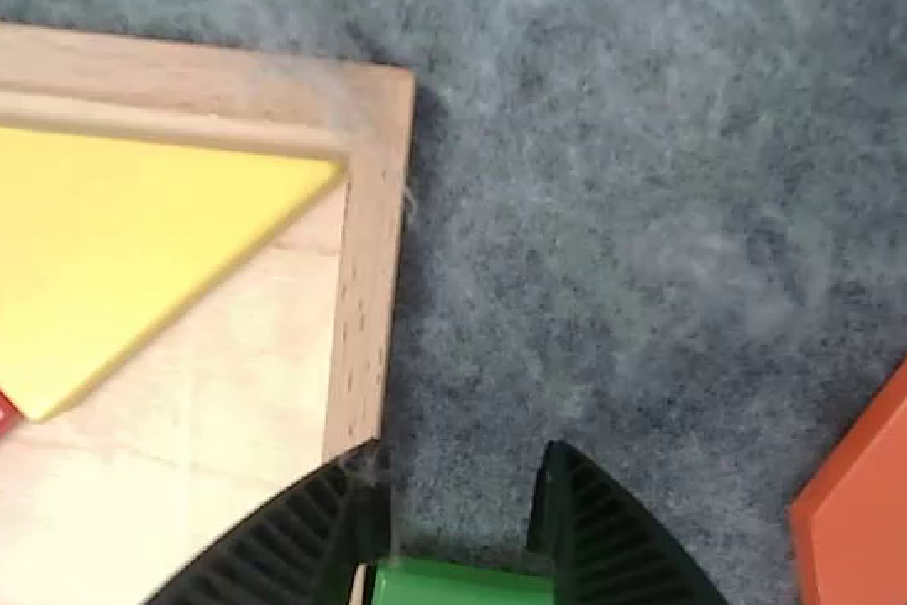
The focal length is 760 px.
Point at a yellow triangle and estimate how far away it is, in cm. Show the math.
Location: (84, 227)
Edges: (94, 383), (119, 137)
Apparent span = sqrt((119 - 94)^2 + (383 - 137)^2) = 247 px
Actual span: about 4.3 cm
Depth = focal length * actual span / apparent span = 760 * 4.3 / 247 = 13.2 cm
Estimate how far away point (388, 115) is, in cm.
12.9
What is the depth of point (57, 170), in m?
0.128
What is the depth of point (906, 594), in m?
0.138
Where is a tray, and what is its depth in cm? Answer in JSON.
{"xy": [377, 244], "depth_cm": 13.0}
